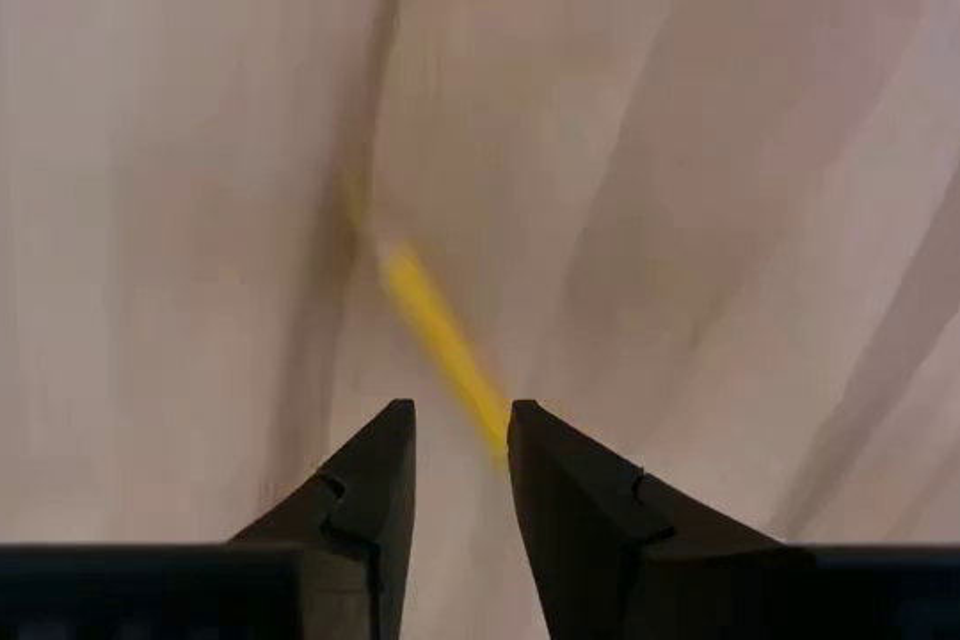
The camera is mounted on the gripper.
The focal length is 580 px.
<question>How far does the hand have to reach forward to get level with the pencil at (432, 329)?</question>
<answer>About 19 millimeters</answer>
